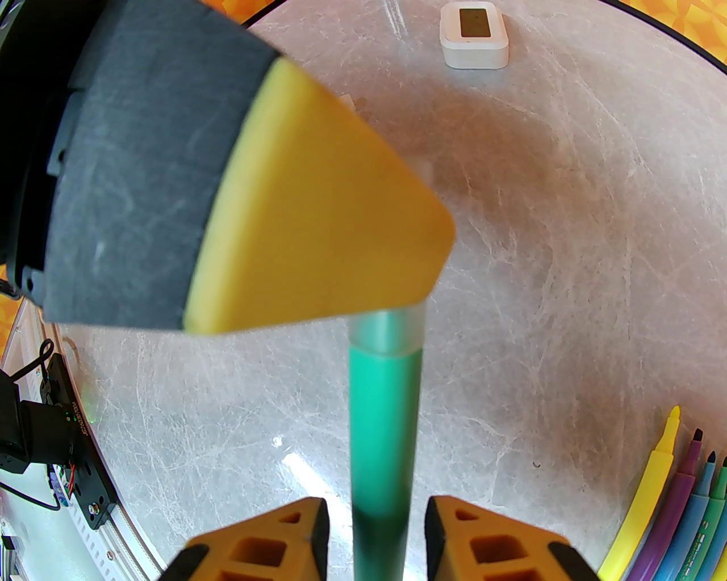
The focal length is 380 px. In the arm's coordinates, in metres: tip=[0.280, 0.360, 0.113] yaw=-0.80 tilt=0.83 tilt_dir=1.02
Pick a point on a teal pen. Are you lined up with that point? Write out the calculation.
Teal pen: pixel (385, 449)
Spot straight below the gripper: (375, 500)
Error right in the image ≈ 0.007 m
Error up in the image ≈ 0.014 m
Image right, in the arm's axes = (cos(yaw), sin(yaw)) = (cos(-0.80), sin(-0.80)) = (0.697, -0.717)
Image up, in the arm's axes = (-sin(yaw), cos(yaw)) = (0.717, 0.697)
Move = error right × image right + error up × image up = 0.007 × (0.697, -0.717) + 0.014 × (0.717, 0.697) = (0.015, 0.005) m
Goal = tip + move = (0.280, 0.360) + (0.015, 0.005) = (0.295, 0.365) m
Length of the move = √(0.015² + 0.005²) = 0.016 m
Lined up (within 0.02 m)? 0.016 < 0.02, so yes
